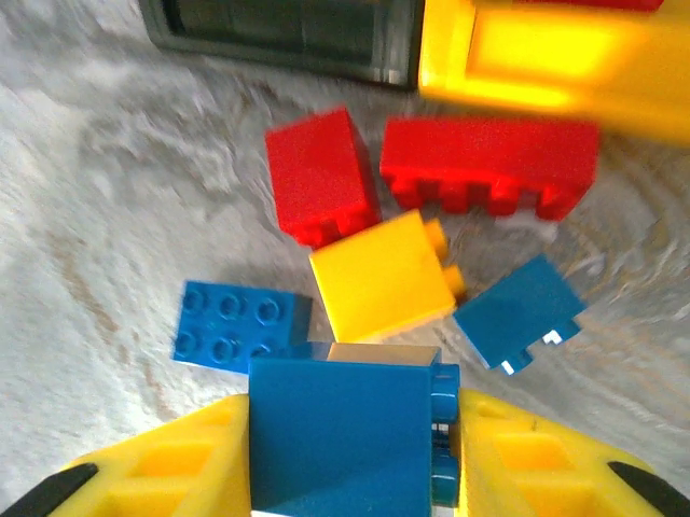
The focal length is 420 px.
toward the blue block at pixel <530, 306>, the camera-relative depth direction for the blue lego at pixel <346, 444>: farther
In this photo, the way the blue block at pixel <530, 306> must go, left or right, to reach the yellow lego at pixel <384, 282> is left.
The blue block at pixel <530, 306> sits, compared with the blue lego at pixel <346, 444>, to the right in the photo.
